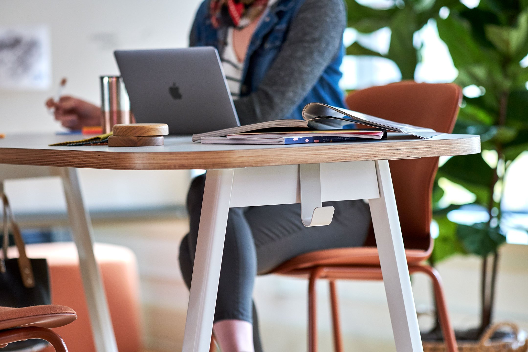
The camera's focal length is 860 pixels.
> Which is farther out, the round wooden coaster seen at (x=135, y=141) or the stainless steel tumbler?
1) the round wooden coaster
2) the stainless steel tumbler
2
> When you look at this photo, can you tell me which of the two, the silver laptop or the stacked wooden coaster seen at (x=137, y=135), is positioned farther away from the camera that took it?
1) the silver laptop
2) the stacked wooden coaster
1
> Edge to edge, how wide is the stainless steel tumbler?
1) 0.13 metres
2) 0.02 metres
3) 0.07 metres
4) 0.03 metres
3
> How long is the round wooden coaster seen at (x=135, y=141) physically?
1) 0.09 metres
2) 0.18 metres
1
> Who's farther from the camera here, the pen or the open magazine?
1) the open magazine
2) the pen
2
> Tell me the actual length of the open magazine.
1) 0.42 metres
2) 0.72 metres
1
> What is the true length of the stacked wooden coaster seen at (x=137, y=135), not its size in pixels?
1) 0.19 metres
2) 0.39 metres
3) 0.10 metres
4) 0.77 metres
3
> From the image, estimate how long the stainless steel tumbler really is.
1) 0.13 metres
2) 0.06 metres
1
